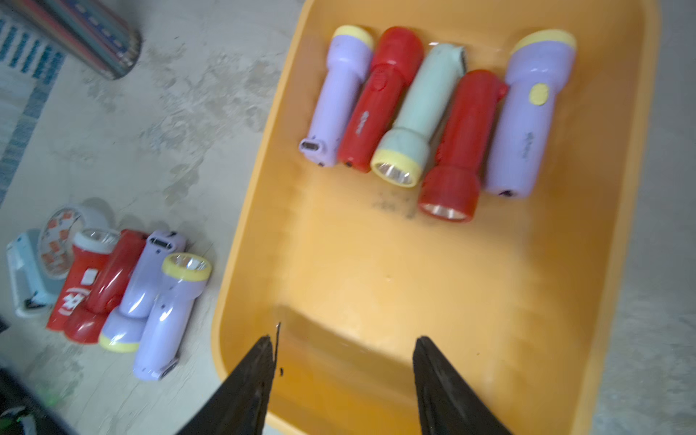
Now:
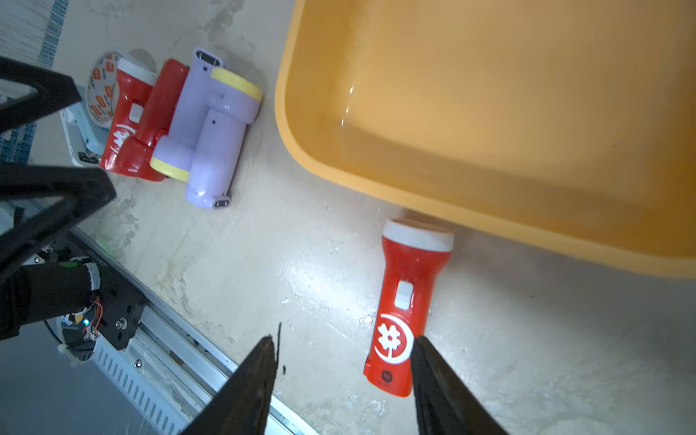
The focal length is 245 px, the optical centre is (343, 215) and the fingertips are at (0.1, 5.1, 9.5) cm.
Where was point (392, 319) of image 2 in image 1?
out of view
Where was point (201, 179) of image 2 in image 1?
[147, 356]
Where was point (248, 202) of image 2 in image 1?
[196, 363]
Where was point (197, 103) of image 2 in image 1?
[149, 282]
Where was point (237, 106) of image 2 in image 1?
[185, 292]
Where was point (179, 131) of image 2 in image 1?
[129, 307]
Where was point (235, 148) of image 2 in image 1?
[183, 318]
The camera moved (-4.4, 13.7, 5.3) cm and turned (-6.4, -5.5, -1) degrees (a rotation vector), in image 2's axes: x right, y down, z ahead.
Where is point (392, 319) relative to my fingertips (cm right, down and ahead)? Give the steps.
Same point in image 1: out of view, so can't triangulate
Estimated depth ≈ 17.6 cm
Right of the camera ≈ 3.5 cm
Down from the camera ≈ 6.9 cm
From the fingertips = (right, down, depth) - fingertips = (3.5, 6.9, 17.6) - (0.1, 5.1, 9.5) = (3.4, 1.8, 8.1) cm
Between the fingers? no
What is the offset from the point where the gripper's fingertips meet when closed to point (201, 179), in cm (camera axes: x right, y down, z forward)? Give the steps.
Same point in image 1: (147, 356)
Lens distortion: small, but non-square pixels can throw off triangulation
Estimated depth ≈ 23.8 cm
Right of the camera ≈ -13.8 cm
Down from the camera ≈ -3.3 cm
From the fingertips = (right, down, depth) - fingertips = (-13.8, -3.3, 23.8) - (0.1, 5.1, 9.5) = (-13.9, -8.4, 14.3) cm
Between the fingers? no
